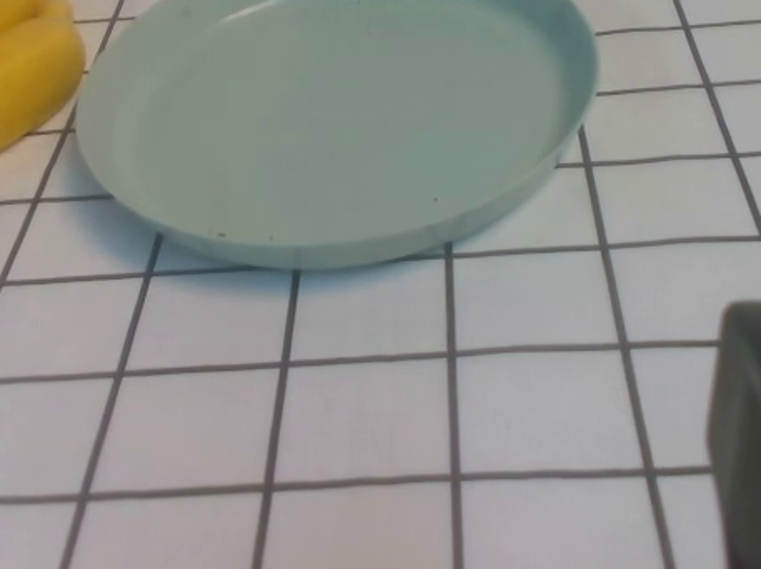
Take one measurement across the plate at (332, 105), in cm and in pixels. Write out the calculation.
Actual span ~ 18.7 cm
Edge pixels: (85, 156), (596, 54)
Span in pixels = sqrt((596 - 85)**2 + (156 - 54)**2) = 521 px
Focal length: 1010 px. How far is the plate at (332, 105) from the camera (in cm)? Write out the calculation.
Depth = focal length * actual span / span in pixels = 1010 * 18.7 / 521 = 36.3 cm
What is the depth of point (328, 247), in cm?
30.3
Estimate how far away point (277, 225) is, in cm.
33.7
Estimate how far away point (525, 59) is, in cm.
39.4
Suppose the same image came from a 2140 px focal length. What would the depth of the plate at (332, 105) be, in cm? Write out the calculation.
Depth = focal length * actual span / span in pixels = 2140 * 18.7 / 521 = 76.8 cm
